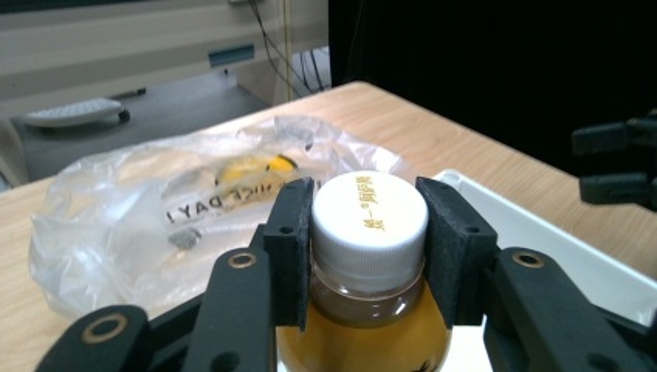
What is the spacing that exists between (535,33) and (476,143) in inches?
32.82

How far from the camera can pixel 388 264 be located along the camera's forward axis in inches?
3.01

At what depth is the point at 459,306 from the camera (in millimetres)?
75

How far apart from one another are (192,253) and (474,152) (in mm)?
418

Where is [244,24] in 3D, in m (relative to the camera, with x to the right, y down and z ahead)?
(-0.355, -0.688, 1.426)

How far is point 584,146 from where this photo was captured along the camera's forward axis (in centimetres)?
32.6

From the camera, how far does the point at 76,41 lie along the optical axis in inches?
44.00

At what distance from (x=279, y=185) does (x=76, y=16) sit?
117.0cm

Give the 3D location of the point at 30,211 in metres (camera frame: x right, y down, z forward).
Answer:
(-0.334, 0.030, 0.374)

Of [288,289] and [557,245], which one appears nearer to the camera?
[288,289]

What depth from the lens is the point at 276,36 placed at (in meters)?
1.542

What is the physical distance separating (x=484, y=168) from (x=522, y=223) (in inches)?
7.98

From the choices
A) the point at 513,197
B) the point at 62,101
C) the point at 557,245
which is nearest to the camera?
the point at 557,245

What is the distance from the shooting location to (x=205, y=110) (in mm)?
1846

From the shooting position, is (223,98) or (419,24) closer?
(419,24)

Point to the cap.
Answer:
(371, 217)

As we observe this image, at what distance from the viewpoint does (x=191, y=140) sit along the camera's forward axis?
350mm

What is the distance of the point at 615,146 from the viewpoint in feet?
1.033
